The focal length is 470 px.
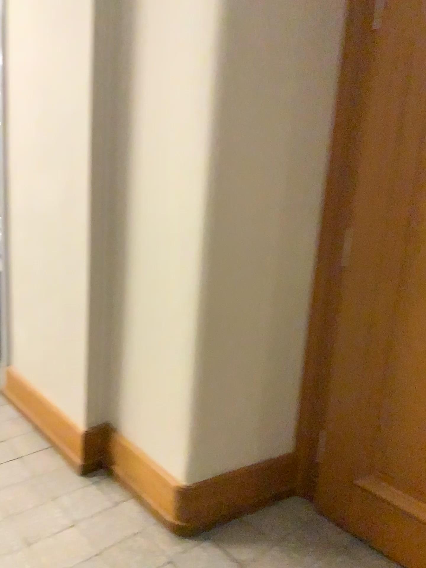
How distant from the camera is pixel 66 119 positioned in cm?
212

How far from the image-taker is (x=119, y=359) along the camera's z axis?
86.4 inches

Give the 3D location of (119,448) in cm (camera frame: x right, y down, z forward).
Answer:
(-43, 80, 221)

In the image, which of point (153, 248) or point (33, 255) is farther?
point (33, 255)

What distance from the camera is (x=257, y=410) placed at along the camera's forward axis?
2.14m

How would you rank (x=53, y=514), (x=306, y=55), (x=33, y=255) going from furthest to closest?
(x=33, y=255), (x=53, y=514), (x=306, y=55)

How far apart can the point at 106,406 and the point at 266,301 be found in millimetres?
978

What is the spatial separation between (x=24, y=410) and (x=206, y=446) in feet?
4.20

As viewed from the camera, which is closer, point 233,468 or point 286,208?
point 286,208

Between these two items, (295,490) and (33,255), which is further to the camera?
(33,255)

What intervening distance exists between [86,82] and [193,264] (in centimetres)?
94

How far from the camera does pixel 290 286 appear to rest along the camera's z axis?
209 cm

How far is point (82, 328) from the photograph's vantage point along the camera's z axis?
221 cm

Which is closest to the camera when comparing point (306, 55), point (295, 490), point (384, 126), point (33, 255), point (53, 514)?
point (384, 126)

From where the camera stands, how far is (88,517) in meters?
2.03

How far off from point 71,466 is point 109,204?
1.31m

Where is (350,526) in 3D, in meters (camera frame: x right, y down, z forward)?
(0.59, 1.06, 2.02)

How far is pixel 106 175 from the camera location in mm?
2148

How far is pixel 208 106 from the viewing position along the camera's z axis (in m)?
1.68

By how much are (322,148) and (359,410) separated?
111cm

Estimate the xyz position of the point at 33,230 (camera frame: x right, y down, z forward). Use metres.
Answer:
(-0.95, -0.25, 2.50)

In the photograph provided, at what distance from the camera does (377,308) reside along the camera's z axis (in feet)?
6.03

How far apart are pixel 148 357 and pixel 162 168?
793 millimetres
